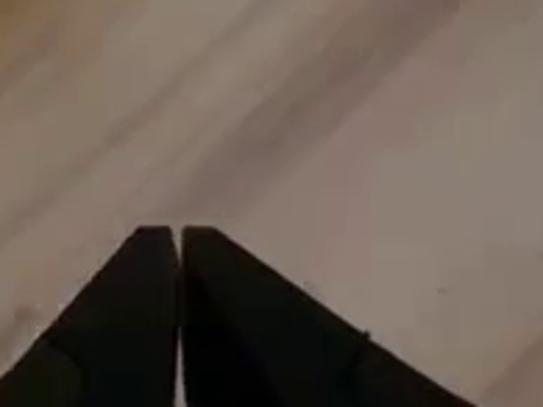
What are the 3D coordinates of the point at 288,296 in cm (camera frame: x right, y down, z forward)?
(0.1, 0.9, 8.8)

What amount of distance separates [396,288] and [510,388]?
6.0cm

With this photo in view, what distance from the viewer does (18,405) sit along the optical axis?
6.4 cm

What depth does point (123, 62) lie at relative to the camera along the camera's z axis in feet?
1.01

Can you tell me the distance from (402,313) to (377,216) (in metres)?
0.04

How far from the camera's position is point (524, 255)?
14.04 inches

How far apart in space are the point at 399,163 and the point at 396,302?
51 mm

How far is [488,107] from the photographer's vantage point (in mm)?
344

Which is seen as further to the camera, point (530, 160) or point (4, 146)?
point (530, 160)

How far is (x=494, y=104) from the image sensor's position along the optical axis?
0.34 m

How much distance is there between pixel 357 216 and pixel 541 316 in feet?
0.27

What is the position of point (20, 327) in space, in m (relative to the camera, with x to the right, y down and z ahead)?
(-0.088, 0.044, 0.312)

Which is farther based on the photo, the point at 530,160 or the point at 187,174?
the point at 530,160

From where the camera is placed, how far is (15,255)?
30.8cm

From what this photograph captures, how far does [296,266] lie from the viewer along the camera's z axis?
0.34 m

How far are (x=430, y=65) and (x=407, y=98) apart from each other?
0.01m

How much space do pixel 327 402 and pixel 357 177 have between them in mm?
269

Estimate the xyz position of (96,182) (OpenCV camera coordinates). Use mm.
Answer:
(-62, -7, 311)

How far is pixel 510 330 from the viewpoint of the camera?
360 millimetres

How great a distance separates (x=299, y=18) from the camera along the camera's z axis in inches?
12.61
